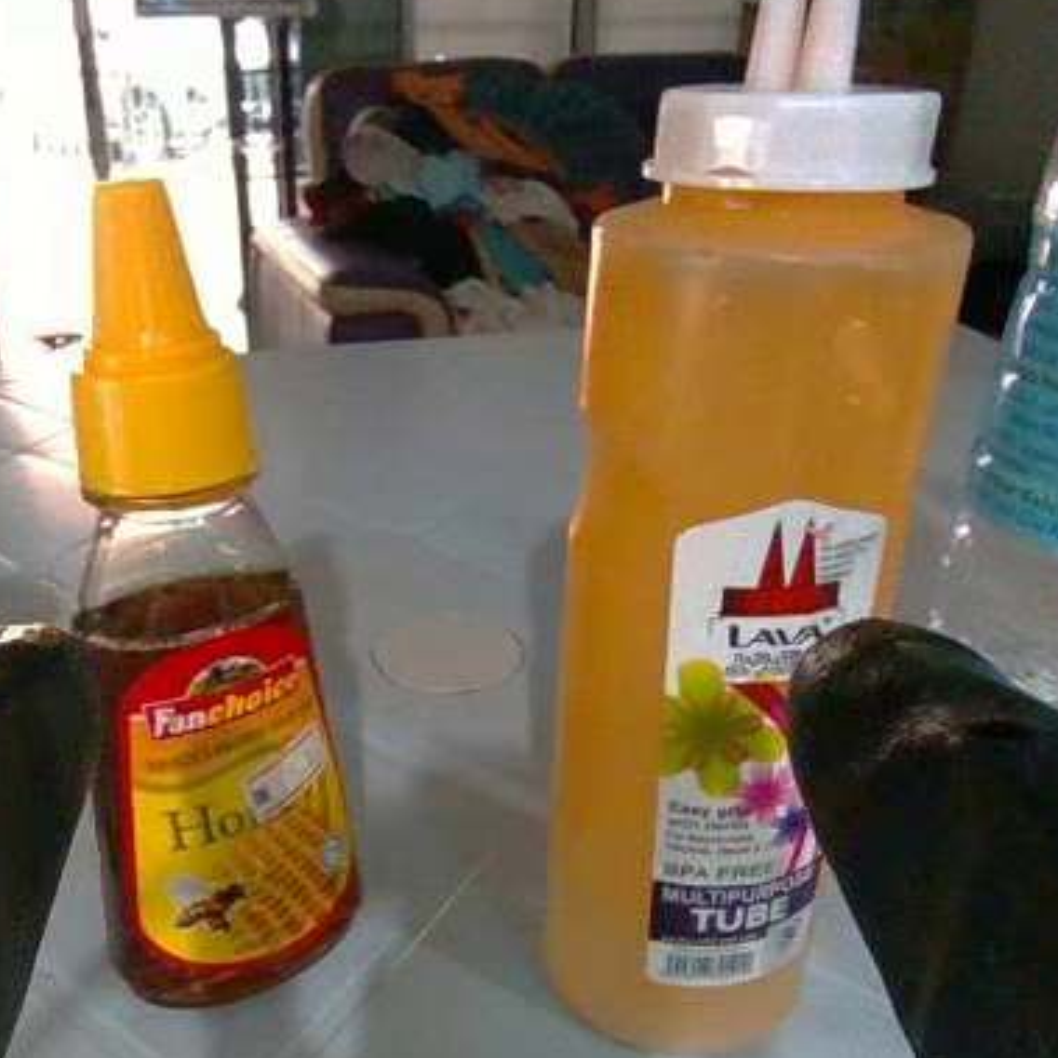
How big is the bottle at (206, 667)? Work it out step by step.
Real size ≈ 16.2 cm
Opposite edges: (153, 184), (243, 994)
Size in the image = √((243 − 153)² + (994 − 184)²) = 815 px
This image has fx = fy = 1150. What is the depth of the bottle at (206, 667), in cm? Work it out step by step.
Distance from the camera = focal length × real size / size in the image = 1150 × 16.2 / 815 = 22.9 cm
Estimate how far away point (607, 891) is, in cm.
22.0
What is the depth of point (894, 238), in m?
0.160
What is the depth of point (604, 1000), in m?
0.232
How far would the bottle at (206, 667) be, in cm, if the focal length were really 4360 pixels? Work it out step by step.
Distance from the camera = focal length × real size / size in the image = 4360 × 16.2 / 815 = 86.7 cm
